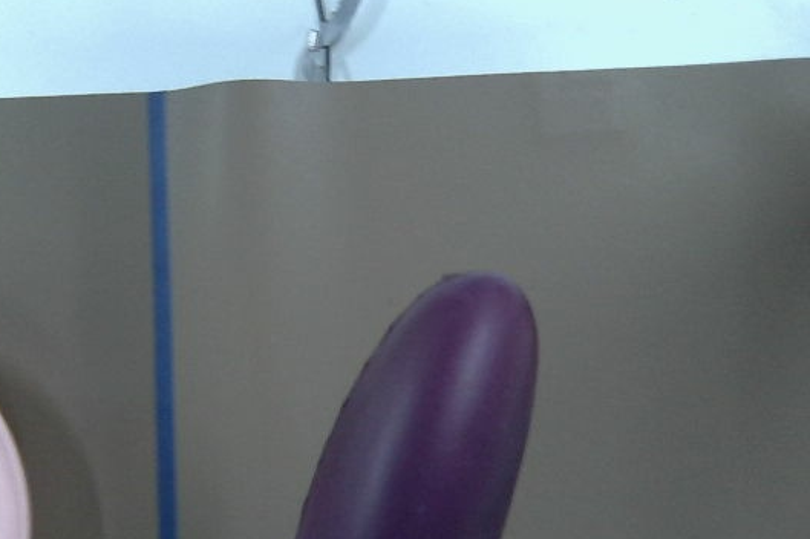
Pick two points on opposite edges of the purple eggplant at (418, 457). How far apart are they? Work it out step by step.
Actual size ≈ 3.6 cm
Opposite edges: (330, 435), (515, 483)
Size in the image = √((515 - 330)² + (483 - 435)²) = 191 px
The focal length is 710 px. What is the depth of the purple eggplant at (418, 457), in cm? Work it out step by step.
Distance = focal length × actual size / size in the image = 710 × 3.6 / 191 = 13.4 cm
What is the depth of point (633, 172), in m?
0.359
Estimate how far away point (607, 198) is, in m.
0.360
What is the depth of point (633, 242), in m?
0.357
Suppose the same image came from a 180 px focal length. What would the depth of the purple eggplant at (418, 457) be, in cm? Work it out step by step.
Distance = focal length × actual size / size in the image = 180 × 3.6 / 191 = 3.4 cm
